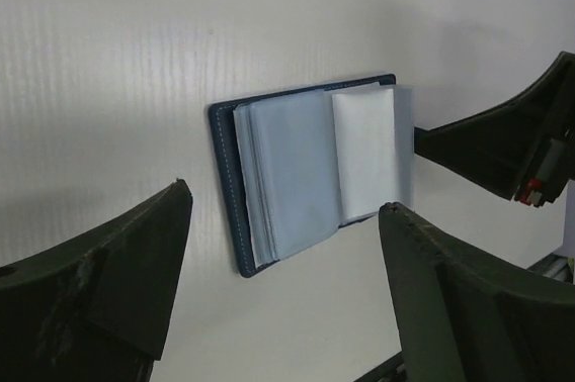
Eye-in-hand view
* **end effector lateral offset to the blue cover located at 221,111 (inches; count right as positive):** -1.4
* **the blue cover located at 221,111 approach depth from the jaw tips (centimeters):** 7.6
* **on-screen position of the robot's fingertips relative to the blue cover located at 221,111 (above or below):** below
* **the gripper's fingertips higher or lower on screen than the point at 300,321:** higher
